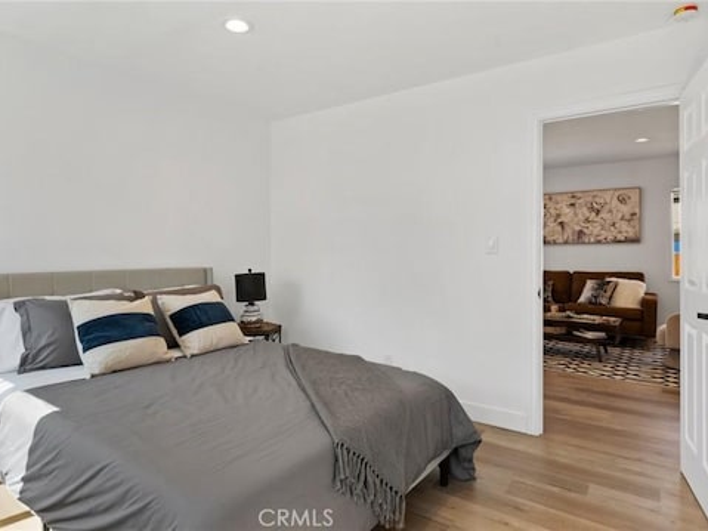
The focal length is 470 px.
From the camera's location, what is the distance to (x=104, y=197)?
10.3 ft

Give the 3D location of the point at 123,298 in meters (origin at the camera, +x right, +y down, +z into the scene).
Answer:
(-1.33, 0.19, 2.64)

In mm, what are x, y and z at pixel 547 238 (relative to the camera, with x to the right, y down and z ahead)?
(2867, -397, 7159)

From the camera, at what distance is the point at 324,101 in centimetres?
392

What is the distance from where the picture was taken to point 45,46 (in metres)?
2.79

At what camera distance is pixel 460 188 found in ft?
11.3

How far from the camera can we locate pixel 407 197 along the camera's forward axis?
371 cm

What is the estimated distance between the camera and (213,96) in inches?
148

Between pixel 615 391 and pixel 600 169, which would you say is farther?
pixel 600 169

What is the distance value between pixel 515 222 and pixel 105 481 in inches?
108

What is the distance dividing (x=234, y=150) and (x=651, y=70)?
3.06 meters

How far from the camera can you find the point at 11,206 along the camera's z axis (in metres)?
2.66

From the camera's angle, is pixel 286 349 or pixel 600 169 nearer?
pixel 286 349

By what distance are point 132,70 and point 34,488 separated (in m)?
2.67

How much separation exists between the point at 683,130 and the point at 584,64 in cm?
74

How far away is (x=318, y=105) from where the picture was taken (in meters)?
4.04

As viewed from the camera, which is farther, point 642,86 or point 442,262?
point 442,262

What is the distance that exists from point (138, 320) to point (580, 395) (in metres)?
3.41

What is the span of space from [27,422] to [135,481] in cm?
80

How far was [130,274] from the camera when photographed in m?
3.21

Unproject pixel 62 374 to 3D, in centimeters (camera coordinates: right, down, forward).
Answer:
(-147, 55, 231)

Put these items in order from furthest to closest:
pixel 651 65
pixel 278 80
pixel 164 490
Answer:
pixel 278 80
pixel 651 65
pixel 164 490

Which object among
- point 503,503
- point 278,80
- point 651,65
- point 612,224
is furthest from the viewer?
point 612,224
